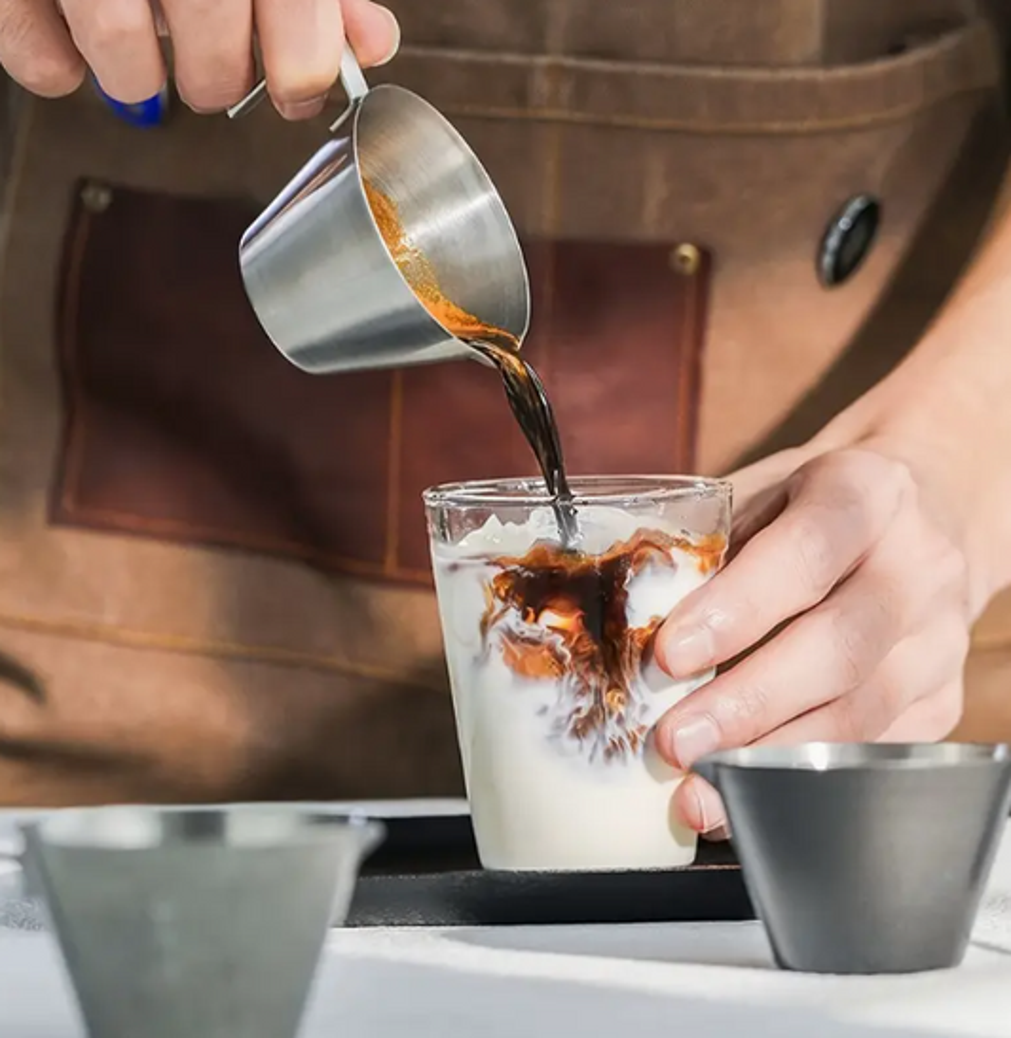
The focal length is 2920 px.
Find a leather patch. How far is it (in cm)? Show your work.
Position in the image: (336, 435)
Opposite edges: (69, 395), (695, 389)
Size in the image = √((695 − 69)² + (395 − 389)²) = 626 px
True size ≈ 18.4 cm
Distance from the camera = focal length × true size ÷ size in the image = 2920 × 18.4 ÷ 626 = 85.8 cm
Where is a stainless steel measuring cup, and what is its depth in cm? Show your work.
Position in the image: (351, 259)
Opposite edges: (321, 372), (431, 107)
Size in the image = √((431 − 321)² + (372 − 107)²) = 287 px
True size ≈ 6.8 cm
Distance from the camera = focal length × true size ÷ size in the image = 2920 × 6.8 ÷ 287 = 69.2 cm
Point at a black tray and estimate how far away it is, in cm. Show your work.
Position in the image: (492, 898)
Opposite edges: (363, 879), (750, 902)
Size in the image = √((750 − 363)² + (902 − 879)²) = 388 px
True size ≈ 8.4 cm
Distance from the camera = focal length × true size ÷ size in the image = 2920 × 8.4 ÷ 388 = 63.2 cm
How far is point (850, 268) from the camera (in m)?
0.869
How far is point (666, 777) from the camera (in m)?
0.666
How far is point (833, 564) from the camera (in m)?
0.700
